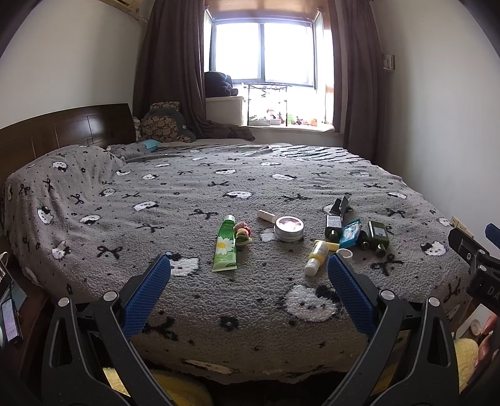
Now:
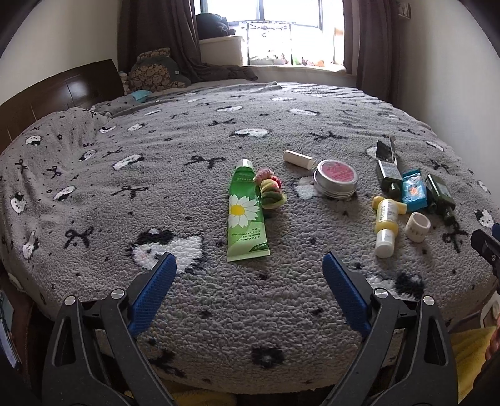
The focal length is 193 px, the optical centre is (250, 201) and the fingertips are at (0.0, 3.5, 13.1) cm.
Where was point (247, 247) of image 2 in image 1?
[224, 264]
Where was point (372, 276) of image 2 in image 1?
[299, 285]
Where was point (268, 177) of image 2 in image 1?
[242, 227]
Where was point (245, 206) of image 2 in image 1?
[226, 243]
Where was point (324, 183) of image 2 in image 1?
[279, 232]
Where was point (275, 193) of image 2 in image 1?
[244, 236]
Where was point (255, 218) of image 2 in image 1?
[231, 250]
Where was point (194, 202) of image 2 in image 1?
[195, 239]
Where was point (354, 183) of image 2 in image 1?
[301, 232]
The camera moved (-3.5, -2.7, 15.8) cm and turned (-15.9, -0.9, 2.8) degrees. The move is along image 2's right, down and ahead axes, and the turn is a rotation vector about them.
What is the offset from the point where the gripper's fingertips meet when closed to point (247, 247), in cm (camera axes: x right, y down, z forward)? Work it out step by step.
Same point in image 1: (224, 264)
Lens distortion: too large to triangulate
Depth by eye ≈ 19.7 cm
Right of the camera = (x - centre x) × depth / focal length = (247 - 250) × 19.7 / 193 = -0.3 cm
Down from the camera = (y - centre y) × depth / focal length = (247 - 201) × 19.7 / 193 = 4.7 cm
Offset = (right, down, depth) - fingertips = (-0.3, 4.7, 19.7) - (0.0, 3.5, 13.1) = (-0.3, 1.2, 6.6) cm
Would closing now pinch that exact spot? no
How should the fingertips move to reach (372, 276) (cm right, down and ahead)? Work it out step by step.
Same point in image 1: (299, 285)
Lens distortion: too large to triangulate
Depth by eye ≈ 15.8 cm
Right of the camera ≈ 12.5 cm
Down from the camera ≈ 7.8 cm
Offset = (right, down, depth) - fingertips = (12.5, 7.8, 15.8) - (0.0, 3.5, 13.1) = (12.5, 4.3, 2.7) cm
Would closing now pinch that exact spot? no
